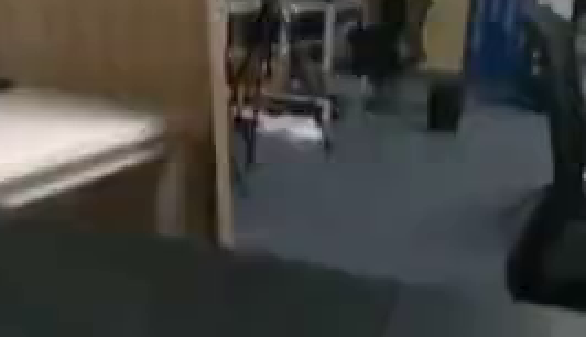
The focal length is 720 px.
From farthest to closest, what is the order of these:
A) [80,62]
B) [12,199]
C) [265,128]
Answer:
[265,128], [80,62], [12,199]

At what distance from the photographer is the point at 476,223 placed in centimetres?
331.4

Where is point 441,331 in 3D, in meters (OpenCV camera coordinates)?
(0.110, 0.119, 0.511)

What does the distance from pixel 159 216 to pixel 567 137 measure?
2.837 ft

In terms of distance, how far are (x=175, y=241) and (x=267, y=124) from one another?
169.84 inches

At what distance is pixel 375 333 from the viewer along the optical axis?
50.7 cm

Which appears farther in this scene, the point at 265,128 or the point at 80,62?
the point at 265,128

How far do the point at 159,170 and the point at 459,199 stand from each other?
8.614ft

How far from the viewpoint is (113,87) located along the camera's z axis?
1.601 meters

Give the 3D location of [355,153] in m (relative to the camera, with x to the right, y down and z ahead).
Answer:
(0.410, -0.090, 4.588)

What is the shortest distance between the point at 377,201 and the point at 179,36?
221.3cm

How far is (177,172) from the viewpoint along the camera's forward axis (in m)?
1.344

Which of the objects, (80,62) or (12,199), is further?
(80,62)

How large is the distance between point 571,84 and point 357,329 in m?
1.241

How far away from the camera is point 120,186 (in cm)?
138.0

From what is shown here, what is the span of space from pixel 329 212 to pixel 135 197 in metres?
2.086

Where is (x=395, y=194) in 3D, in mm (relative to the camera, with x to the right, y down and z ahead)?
(540, 140, 3720)

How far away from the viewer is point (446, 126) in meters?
5.313

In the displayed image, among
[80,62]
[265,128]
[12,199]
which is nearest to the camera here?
[12,199]

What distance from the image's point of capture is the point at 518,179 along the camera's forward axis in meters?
4.099

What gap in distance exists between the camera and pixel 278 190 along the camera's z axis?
3.729 meters

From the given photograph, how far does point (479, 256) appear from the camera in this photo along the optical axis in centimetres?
289.9
